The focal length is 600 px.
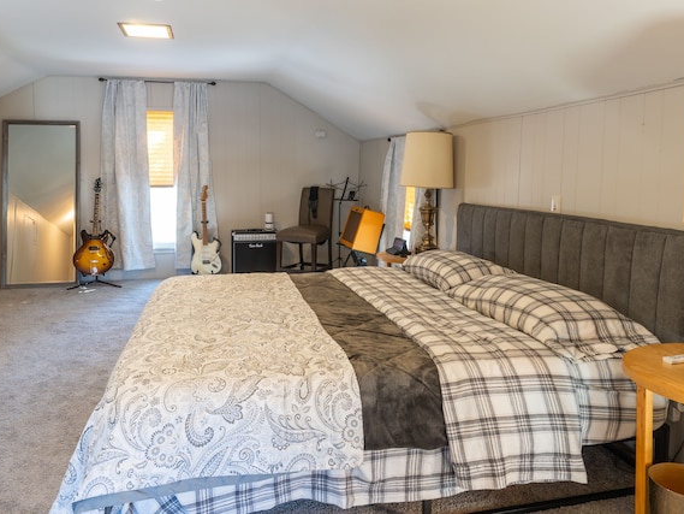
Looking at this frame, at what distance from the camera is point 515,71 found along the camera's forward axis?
9.54 feet

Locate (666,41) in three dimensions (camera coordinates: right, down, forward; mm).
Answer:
(1121, -744, 2085)

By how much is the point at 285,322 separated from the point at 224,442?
2.60 ft

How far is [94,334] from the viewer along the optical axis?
4.31 m

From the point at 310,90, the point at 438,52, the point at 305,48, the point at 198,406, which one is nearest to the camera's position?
the point at 198,406

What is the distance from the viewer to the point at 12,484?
89.1 inches

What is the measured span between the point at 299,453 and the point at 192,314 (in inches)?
39.6

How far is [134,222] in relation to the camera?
622cm

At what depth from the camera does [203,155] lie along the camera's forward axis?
6.32 metres

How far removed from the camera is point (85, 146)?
608cm

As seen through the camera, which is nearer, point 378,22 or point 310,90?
point 378,22

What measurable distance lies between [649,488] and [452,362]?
0.66m

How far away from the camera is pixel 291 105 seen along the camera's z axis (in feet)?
21.5

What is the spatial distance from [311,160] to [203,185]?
1233 mm

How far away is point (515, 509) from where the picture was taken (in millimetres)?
2089

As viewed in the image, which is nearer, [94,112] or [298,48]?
[298,48]

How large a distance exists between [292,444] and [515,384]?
2.49 feet

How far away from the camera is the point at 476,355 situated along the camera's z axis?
6.68ft

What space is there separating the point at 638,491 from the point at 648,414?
243 millimetres

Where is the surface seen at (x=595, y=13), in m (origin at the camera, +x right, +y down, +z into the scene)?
(0.90, -0.86, 2.13)

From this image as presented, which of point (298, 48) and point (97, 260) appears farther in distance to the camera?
point (97, 260)

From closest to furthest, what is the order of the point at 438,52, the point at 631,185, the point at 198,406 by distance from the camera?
the point at 198,406, the point at 631,185, the point at 438,52

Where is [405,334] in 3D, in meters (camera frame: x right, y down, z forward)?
(0.25, 0.30, 2.33)
